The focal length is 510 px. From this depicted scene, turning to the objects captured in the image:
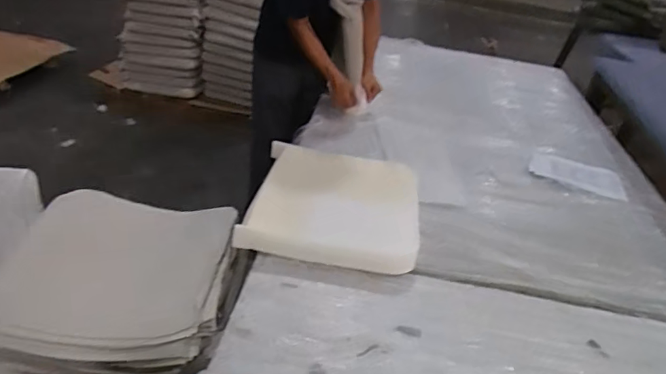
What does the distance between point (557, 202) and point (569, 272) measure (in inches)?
13.39

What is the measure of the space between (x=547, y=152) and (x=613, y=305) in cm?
77.3

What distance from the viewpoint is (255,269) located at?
1154 mm

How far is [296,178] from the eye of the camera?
1430 mm

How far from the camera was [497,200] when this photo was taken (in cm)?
154.1

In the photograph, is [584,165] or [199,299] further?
[584,165]

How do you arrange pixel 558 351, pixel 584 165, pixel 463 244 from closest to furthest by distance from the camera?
pixel 558 351
pixel 463 244
pixel 584 165

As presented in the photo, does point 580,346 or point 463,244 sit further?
point 463,244

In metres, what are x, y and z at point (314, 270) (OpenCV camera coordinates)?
(-0.042, 0.188, 1.163)

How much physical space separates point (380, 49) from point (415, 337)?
2.077 m

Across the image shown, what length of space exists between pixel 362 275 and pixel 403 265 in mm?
98

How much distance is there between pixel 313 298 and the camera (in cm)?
109.3

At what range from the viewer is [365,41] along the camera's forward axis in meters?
1.830

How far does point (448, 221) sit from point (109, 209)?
95.9 centimetres

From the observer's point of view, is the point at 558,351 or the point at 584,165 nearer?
the point at 558,351

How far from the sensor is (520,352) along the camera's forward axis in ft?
3.366

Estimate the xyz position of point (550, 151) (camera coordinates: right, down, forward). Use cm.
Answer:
(78.9, -12.9, 186.7)

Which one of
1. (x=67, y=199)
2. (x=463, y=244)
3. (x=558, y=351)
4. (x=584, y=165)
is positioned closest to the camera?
(x=558, y=351)

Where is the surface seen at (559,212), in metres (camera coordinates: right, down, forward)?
(0.661, 0.073, 1.502)

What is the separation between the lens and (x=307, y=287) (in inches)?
44.22

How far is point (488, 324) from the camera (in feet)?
3.530

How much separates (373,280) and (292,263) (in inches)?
7.41

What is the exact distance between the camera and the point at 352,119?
6.147 feet
